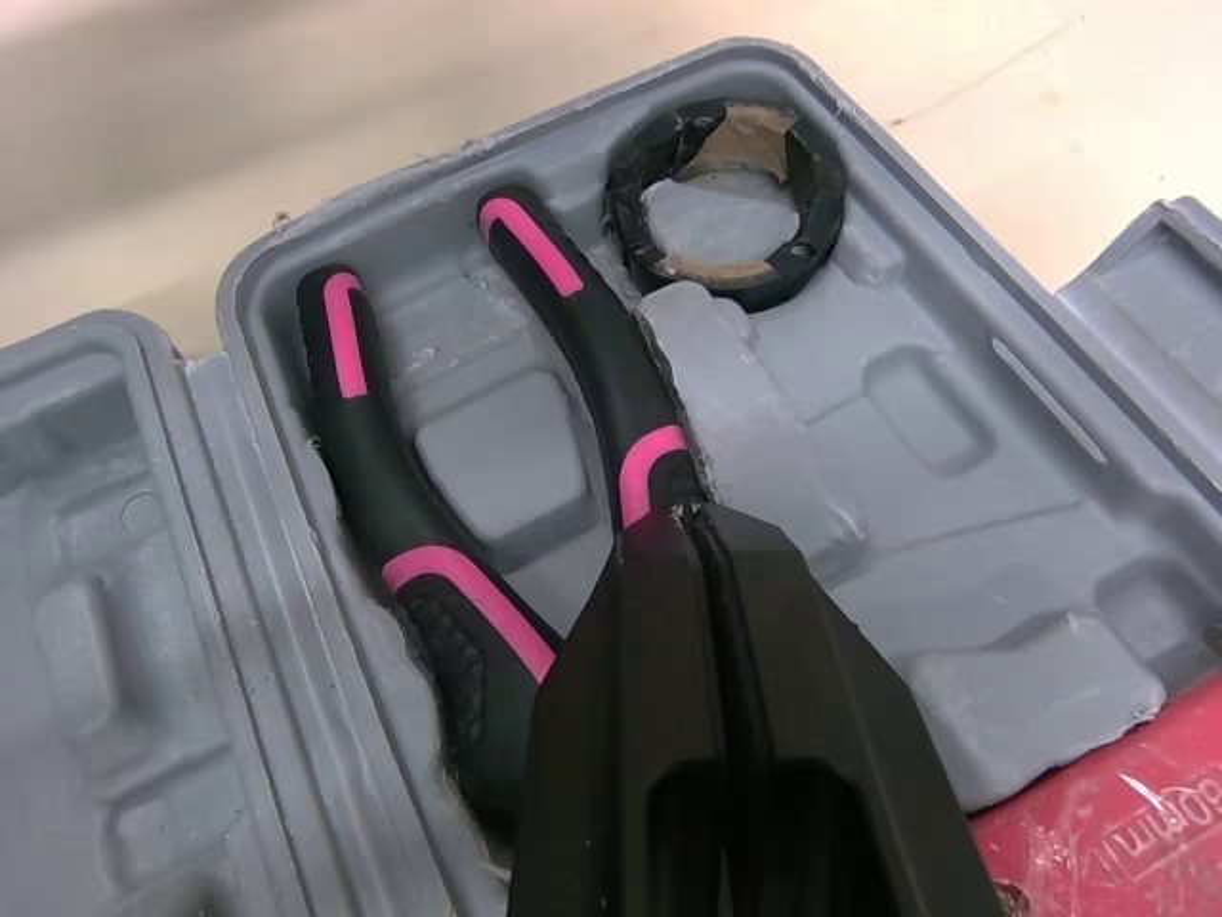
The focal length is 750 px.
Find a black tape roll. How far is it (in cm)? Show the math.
Location: (697, 138)
Opposite edges: (609, 174), (840, 225)
Size in the image = √((840 − 609)² + (225 − 174)²) = 237 px
Actual size ≈ 4.4 cm
Distance from the camera = focal length × actual size ÷ size in the image = 750 × 4.4 ÷ 237 = 13.9 cm
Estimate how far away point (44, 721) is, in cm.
11.5
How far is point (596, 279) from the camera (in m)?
0.13
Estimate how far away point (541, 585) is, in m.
0.12
